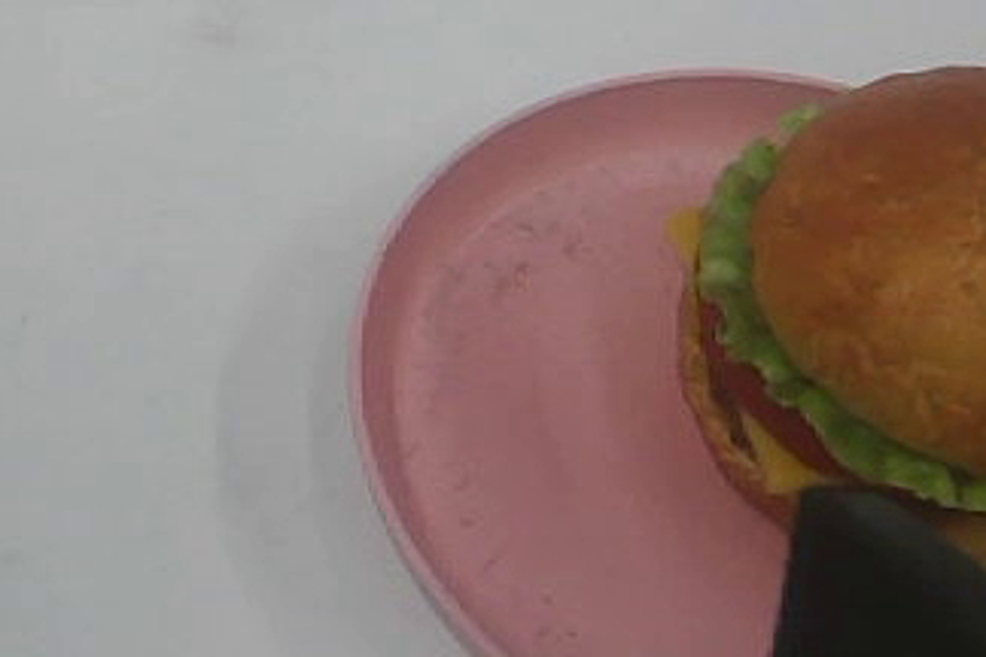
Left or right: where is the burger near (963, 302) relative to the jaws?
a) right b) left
a
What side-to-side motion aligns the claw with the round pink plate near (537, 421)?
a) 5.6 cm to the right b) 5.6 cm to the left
a
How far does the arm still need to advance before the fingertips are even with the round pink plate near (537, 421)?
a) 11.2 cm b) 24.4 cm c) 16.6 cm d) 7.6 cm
b
